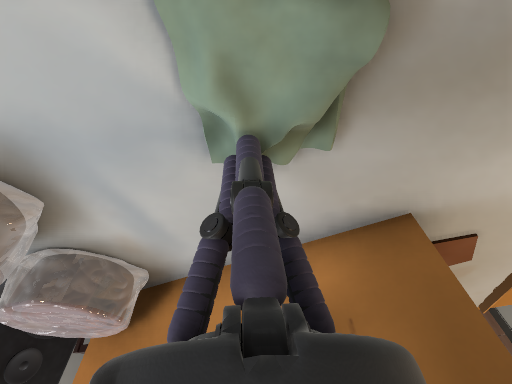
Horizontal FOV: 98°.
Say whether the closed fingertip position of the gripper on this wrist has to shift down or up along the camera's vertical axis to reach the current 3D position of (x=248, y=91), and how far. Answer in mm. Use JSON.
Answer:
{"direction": "up", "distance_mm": 39}

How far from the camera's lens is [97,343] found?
0.970 ft

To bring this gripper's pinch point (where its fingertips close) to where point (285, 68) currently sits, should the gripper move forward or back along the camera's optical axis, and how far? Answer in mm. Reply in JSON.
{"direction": "back", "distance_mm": 20}

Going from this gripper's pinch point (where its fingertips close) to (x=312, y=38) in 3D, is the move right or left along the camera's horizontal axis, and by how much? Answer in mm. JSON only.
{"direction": "right", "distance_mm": 28}

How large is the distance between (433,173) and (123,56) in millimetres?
236

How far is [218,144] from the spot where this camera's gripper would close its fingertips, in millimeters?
32

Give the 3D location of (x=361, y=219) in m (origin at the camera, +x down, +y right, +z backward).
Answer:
(0.028, 0.108, -0.230)

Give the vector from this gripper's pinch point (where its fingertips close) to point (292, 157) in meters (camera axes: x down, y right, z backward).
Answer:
(-0.010, 0.030, -0.030)

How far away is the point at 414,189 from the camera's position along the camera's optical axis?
202mm

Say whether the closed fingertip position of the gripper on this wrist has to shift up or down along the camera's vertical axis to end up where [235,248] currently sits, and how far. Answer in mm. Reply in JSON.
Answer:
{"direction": "down", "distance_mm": 29}

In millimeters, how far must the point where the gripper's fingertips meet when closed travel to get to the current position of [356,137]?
85

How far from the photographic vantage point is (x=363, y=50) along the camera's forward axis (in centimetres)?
9.4

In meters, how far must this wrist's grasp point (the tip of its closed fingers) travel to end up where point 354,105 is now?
0.079

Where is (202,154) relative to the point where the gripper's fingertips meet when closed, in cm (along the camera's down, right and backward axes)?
(-1.3, -3.5, -3.3)

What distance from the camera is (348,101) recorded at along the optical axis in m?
0.140

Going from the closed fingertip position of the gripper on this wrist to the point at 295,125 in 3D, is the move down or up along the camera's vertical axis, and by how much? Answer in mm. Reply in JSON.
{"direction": "up", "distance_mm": 22}

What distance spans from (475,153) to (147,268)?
0.351 meters

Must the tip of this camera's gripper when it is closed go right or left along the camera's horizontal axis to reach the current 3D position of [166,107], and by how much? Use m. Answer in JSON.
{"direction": "left", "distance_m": 0.050}

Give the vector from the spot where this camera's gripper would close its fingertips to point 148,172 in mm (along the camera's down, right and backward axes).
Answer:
(-1, -79, -43)

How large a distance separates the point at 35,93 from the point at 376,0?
0.585 feet
